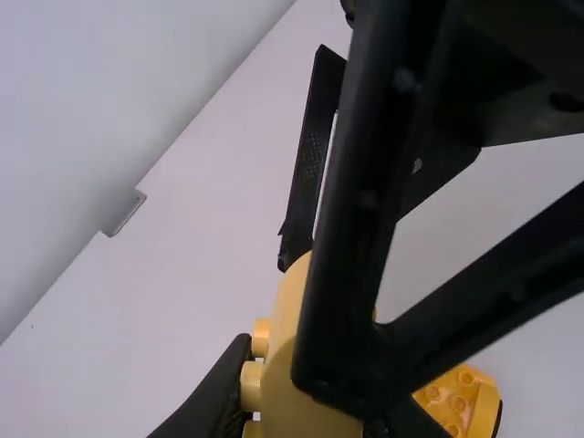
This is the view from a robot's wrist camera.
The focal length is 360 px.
The camera sees the rounded yellow block seen at (285, 391) at a depth of 6.4 centimetres.
The camera sees point (43, 262) at a depth of 42.0 centimetres.
The camera sees point (282, 44) at a depth of 50.8 centimetres.
The camera sees point (87, 306) at a depth of 38.0 centimetres.
The camera sees point (185, 90) at a depth of 48.7 centimetres.
